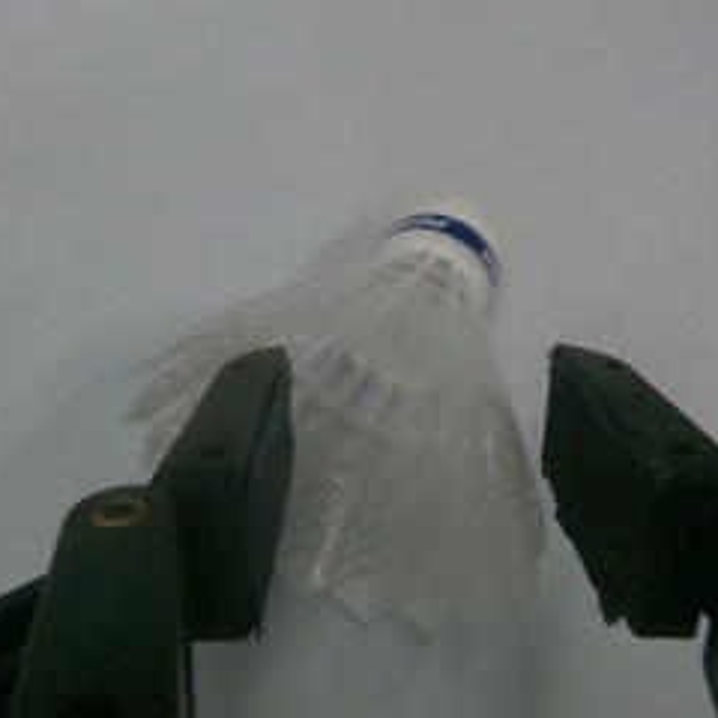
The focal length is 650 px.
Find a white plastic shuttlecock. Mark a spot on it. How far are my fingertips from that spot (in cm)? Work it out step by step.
Where the fingertips would meet: pixel (412, 402), depth ~ 11.4 cm
White plastic shuttlecock: pixel (411, 534), depth ~ 12.7 cm
Ahead = object depth - fingertip depth = 12.7 - 11.4 = 1.3 cm
Right of the fingertips ~ 0.1 cm
Down from the fingertips ~ 2.7 cm
Straight-line distance = sqrt(ahead**2 + right**2 + down**2) = sqrt(1.3**2 + 0.1**2 + 2.7**2) = 3.0 cm
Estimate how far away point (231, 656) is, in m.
0.112
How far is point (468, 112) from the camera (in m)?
0.180
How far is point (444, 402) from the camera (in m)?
0.122
